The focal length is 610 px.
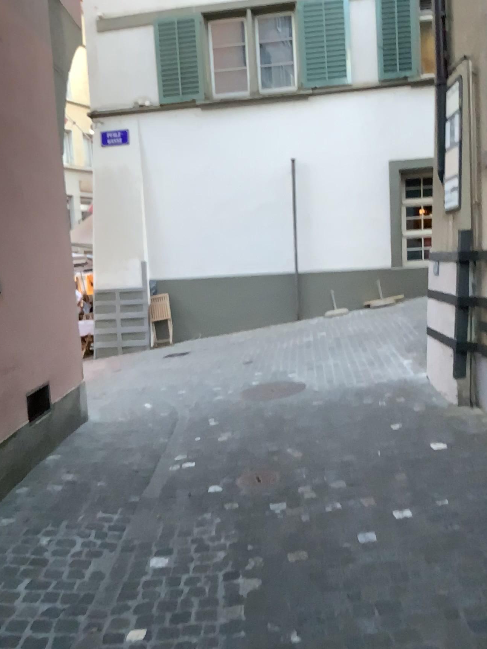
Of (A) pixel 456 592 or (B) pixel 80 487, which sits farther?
(B) pixel 80 487

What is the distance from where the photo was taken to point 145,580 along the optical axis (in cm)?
285

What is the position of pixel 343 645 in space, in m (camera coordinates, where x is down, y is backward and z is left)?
(1.19, -2.26, -0.37)

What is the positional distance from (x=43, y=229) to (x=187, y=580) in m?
3.10

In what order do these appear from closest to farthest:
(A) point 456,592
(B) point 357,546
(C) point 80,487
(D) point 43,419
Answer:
(A) point 456,592
(B) point 357,546
(C) point 80,487
(D) point 43,419

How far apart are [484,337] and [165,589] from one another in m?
3.10

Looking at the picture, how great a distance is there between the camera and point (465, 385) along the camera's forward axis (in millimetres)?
4958

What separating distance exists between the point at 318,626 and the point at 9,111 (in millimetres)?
3660

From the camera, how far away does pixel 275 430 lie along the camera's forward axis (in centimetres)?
493

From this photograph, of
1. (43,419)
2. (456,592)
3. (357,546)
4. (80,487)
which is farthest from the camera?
(43,419)

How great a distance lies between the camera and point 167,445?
15.9 feet

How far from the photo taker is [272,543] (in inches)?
122

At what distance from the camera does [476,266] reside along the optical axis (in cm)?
470

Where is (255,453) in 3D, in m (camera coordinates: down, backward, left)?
(0.95, -4.49, -0.09)

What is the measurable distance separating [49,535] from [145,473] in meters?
1.03

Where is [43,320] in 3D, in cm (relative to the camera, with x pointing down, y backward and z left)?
(-3, -463, 152)

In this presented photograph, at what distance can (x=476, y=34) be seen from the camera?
14.3 feet

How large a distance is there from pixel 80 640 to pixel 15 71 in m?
3.72

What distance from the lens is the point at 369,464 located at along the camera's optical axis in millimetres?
4002

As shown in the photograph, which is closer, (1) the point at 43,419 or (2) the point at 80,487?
(2) the point at 80,487

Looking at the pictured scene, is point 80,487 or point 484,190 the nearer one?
point 80,487

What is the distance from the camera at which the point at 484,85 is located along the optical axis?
14.2 ft

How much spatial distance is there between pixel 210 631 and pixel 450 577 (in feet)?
3.47
